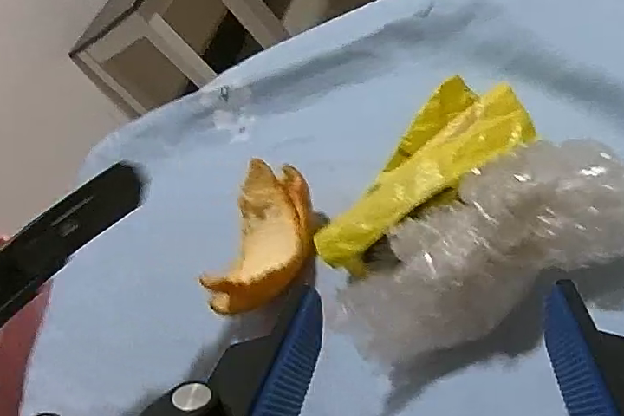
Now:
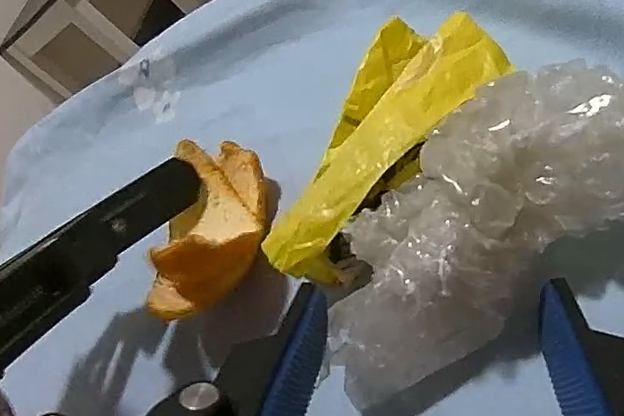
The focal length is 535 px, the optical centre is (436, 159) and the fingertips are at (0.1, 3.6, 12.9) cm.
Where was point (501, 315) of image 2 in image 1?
[494, 318]
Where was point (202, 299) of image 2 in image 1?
[257, 297]
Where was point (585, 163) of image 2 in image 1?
[578, 212]
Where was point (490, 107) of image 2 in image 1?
[519, 161]
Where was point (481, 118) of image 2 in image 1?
[511, 167]
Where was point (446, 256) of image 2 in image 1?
[465, 256]
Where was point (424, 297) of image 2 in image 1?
[442, 284]
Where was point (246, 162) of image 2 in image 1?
[299, 184]
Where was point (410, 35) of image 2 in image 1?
[465, 91]
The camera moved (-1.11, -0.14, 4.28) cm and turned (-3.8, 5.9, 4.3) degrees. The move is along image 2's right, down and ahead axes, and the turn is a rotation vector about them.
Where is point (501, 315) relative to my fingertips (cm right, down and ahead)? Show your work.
Same point in image 1: (494, 318)
Lens distortion: small
Corrected for the turn = (494, 318) rotated by (3.8, -5.9, -4.3) degrees = (448, 277)
Parallax in x = 448 - 501 = -53 px
Pixels from centre = 448 - 436 = 12 px
Depth = (focal length · move right - pixels from centre · move ahead) / parallax = (535 · (-1.11) - 12 · 4.28) / (-53) = (-593.85 - 51.36) / (-53) = -645.21 / (-53) = 12.2 cm
Right of the camera = (x - centre x) · depth / focal length = (501 - 436) · 12.2 / 535 = 1.5 cm
Down from the camera = (y - centre y) · depth / focal length = (315 - 159) · 12.2 / 535 = 3.6 cm
From the fingertips = (right, down, depth) - fingertips = (1.5, 3.6, 12.2) - (0.1, 3.6, 12.9) = (1.4, 0.0, -0.7) cm
If I closed now, would that point be between the fingertips? yes
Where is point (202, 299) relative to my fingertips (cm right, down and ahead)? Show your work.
Same point in image 1: (257, 297)
Lens distortion: too large to triangulate
Estimated depth ≈ 16.4 cm
Right of the camera ≈ -7.9 cm
Down from the camera ≈ 4.7 cm
From the fingertips = (right, down, depth) - fingertips = (-7.9, 4.7, 16.4) - (0.1, 3.6, 12.9) = (-8.0, 1.1, 3.5) cm
If I closed now, would that point be between the fingertips? no
